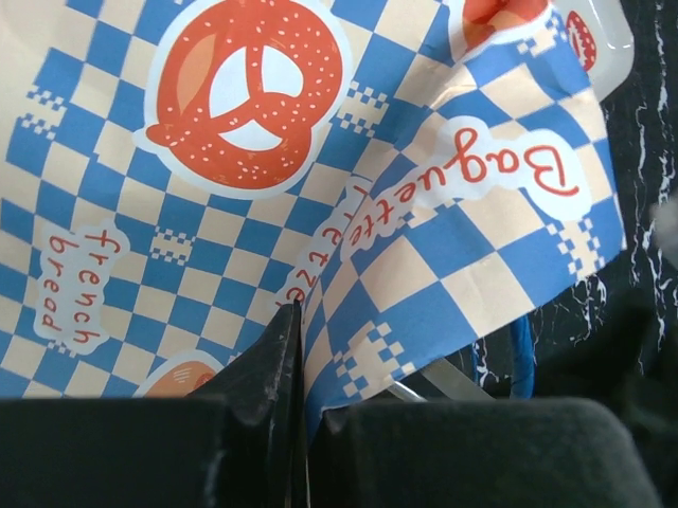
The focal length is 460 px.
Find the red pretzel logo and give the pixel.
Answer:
[241,91]

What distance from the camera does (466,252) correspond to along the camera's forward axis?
8.9 cm

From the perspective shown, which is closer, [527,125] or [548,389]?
[527,125]

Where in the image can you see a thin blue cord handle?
(523,355)

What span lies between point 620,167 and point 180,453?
1.943 feet

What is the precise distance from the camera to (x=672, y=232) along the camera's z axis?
0.535ft

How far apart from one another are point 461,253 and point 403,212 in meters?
0.015

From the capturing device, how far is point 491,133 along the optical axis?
0.098 meters

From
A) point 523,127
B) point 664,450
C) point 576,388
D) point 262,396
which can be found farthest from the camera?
point 576,388

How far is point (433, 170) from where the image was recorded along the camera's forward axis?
98 millimetres

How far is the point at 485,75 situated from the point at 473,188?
0.106 ft

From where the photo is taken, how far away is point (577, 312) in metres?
0.504

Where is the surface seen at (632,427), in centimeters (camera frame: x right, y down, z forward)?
(11.1, 6.6, 17.9)

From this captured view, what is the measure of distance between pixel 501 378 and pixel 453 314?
0.416 m

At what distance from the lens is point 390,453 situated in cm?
3.2

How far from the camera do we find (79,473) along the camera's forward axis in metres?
0.030

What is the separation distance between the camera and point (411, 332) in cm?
8.5

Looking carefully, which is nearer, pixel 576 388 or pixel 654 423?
pixel 654 423

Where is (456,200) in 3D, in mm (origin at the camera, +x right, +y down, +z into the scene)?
(23, -11, 93)
